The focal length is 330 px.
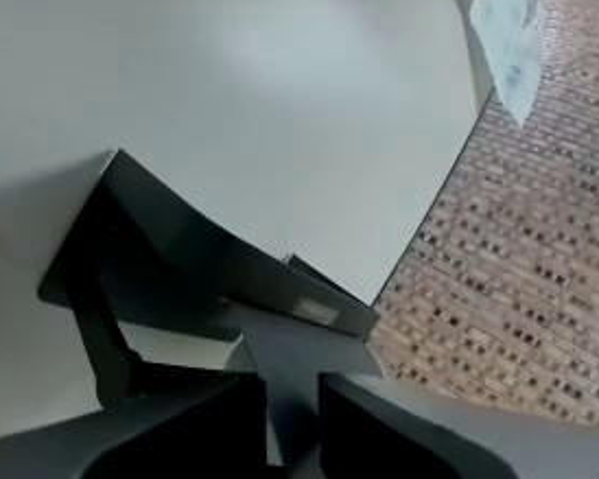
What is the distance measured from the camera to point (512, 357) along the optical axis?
162.4 centimetres

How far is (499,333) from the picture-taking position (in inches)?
66.99

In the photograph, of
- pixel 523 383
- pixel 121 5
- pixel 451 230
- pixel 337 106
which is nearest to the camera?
pixel 121 5

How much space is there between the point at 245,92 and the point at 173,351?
0.658ft

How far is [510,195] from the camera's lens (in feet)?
6.265

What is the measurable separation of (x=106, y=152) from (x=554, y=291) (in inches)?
85.12

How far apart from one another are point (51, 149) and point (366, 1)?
251 mm

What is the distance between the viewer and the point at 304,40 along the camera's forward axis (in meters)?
0.208

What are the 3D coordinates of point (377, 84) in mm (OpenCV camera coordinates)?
(72, -143, 280)

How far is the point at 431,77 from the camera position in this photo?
1.118 ft

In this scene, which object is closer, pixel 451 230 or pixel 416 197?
pixel 416 197

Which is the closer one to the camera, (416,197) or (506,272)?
(416,197)

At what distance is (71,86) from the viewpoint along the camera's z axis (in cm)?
12.9

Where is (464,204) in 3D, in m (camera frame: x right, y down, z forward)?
(1.094, -0.224, 2.043)

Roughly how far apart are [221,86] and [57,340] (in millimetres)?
188

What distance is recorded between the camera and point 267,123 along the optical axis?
218mm

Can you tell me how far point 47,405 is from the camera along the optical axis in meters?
0.183

